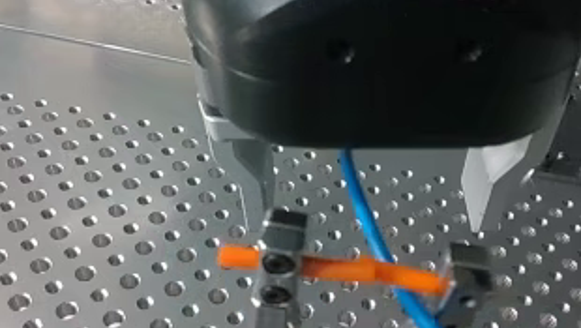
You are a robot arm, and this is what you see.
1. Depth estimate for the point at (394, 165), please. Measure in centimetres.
The point at (394, 165) sits about 34.4 centimetres away.
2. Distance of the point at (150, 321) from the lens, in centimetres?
It's 24.7 centimetres away.
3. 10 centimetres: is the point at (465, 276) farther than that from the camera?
no
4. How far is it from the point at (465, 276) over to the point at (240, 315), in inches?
About 7.7 inches.
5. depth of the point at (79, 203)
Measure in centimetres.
Somewhere near 29.6 centimetres.
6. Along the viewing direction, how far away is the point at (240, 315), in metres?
It's 0.256 metres away.
